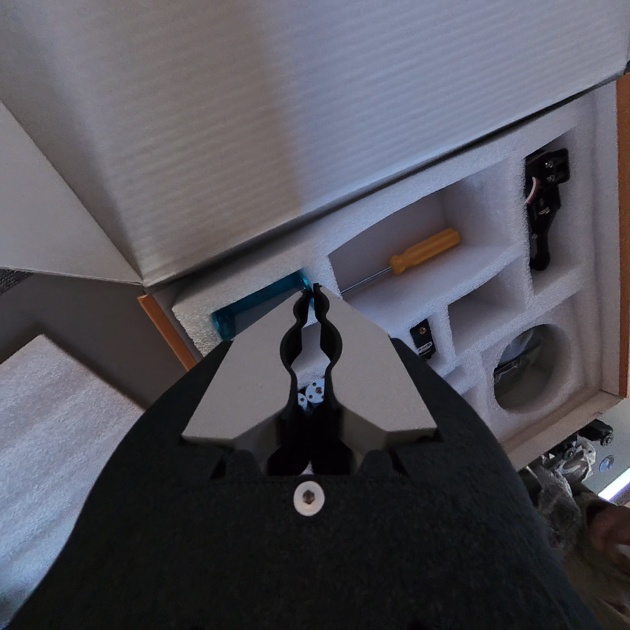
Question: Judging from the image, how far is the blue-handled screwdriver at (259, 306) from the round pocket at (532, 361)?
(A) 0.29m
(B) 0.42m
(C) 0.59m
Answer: (A) 0.29m

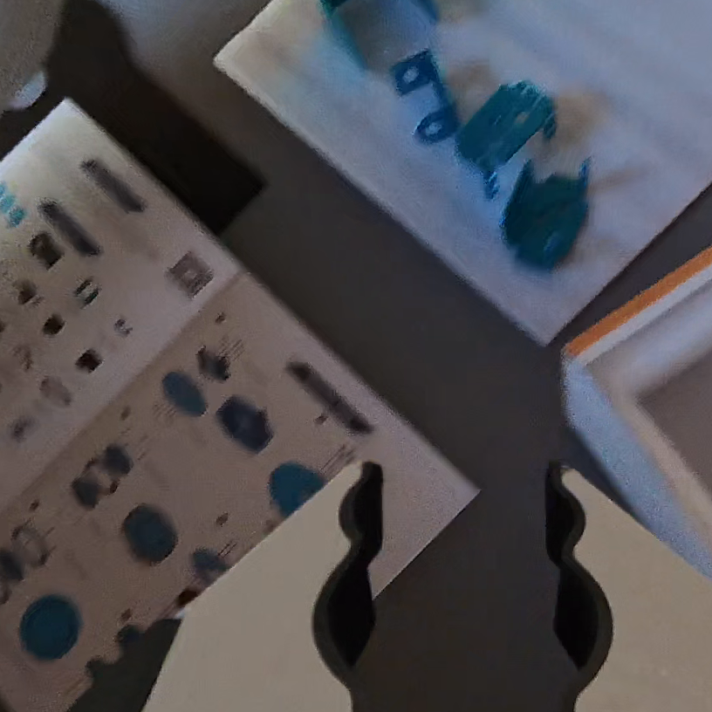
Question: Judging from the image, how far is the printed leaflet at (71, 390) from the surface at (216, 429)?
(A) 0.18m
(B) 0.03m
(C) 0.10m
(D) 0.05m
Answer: (C) 0.10m

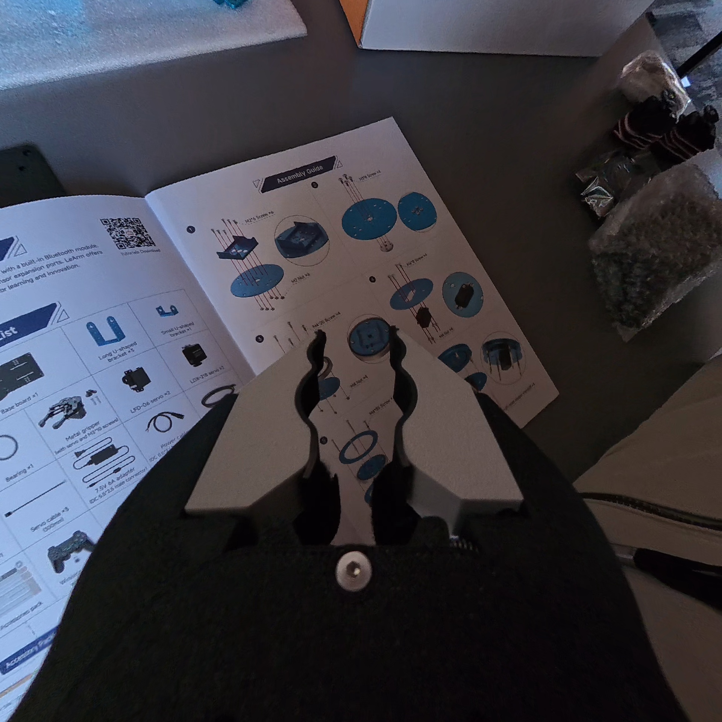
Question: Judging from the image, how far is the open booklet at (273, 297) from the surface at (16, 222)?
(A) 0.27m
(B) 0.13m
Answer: (B) 0.13m

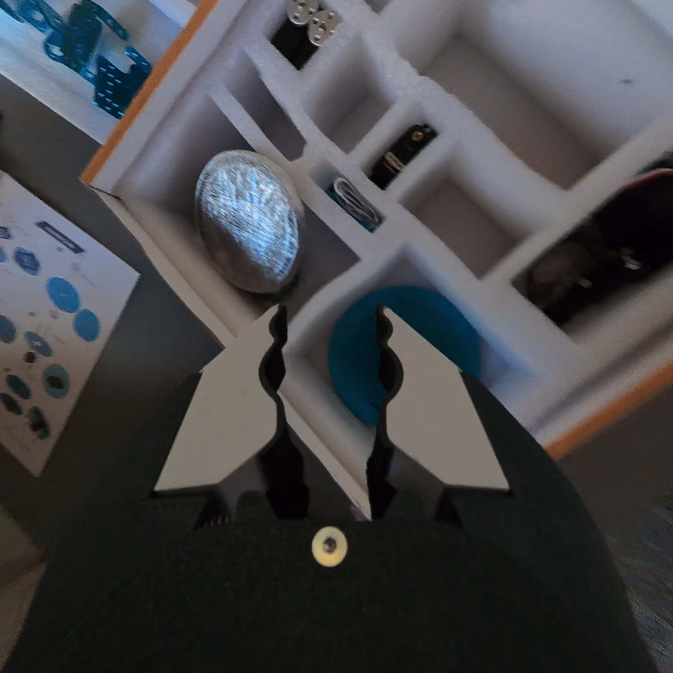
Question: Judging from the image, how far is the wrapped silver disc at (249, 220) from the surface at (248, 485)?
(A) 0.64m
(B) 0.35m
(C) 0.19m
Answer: (C) 0.19m

